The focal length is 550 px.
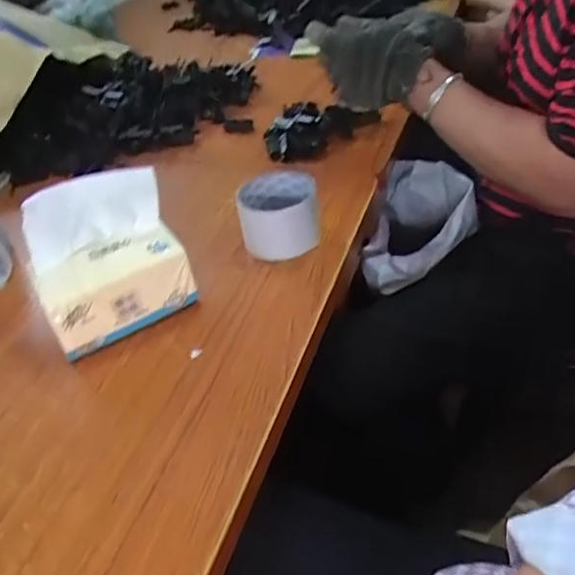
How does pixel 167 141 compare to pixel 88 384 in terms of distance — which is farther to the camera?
pixel 167 141

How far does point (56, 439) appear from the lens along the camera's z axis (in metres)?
0.430

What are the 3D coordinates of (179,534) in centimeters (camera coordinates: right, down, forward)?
(-7.2, 16.4, 36.4)

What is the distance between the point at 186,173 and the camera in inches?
29.87

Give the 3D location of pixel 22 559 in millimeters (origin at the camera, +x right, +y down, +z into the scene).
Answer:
(-177, 183, 366)

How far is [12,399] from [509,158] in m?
0.535

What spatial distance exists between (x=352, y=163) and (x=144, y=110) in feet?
1.076

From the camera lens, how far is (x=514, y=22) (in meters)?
0.676

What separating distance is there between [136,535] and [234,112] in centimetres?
69.2

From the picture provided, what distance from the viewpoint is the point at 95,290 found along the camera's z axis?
478 mm

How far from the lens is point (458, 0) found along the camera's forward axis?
4.132 feet

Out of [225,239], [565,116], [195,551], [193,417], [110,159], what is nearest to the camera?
[195,551]

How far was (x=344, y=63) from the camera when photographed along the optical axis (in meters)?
0.655

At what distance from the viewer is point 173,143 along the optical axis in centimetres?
81.4

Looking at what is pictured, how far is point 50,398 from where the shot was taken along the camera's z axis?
1.516 feet

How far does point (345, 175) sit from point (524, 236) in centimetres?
24.1

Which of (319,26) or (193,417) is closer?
(193,417)

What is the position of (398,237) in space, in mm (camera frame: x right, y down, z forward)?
(179, -81, 881)

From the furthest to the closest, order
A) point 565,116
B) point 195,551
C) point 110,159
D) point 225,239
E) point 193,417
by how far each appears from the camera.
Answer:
point 110,159 > point 225,239 > point 565,116 > point 193,417 > point 195,551

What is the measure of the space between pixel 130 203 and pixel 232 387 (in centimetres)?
18.9

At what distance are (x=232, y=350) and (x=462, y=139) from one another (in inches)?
14.10

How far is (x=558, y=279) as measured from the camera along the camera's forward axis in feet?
2.189

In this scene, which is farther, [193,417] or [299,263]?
[299,263]
